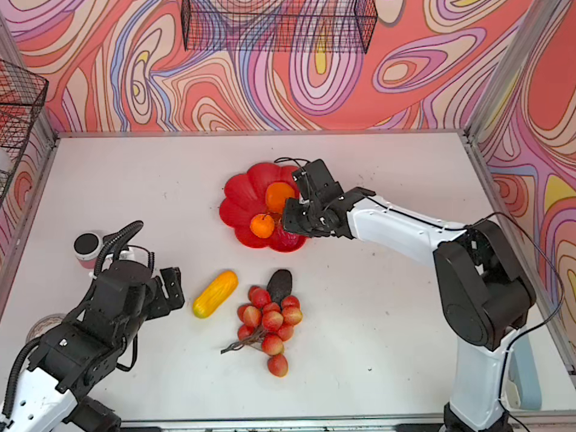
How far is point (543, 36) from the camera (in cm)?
100.4
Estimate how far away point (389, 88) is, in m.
1.18
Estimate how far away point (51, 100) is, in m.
1.19
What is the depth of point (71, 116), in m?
1.24
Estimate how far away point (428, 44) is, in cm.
107.3
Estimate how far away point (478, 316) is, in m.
0.51
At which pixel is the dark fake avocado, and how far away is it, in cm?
(279, 283), 90.9 cm
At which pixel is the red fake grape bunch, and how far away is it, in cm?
(264, 323), 80.9 cm
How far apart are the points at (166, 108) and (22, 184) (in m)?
0.42
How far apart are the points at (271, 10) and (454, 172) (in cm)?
62.9
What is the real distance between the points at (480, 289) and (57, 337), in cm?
50.6
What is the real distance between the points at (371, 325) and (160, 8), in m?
0.82
